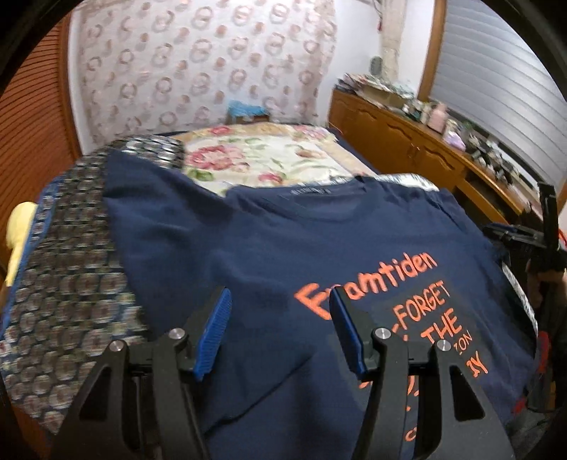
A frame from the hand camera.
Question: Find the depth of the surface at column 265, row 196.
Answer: around 10.5 in

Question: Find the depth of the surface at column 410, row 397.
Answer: around 4.8 in

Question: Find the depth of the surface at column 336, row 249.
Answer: around 9.1 in

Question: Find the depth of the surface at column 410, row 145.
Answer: around 48.1 in

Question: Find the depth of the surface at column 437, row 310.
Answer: around 7.3 in

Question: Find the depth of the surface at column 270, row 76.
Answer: around 60.8 in

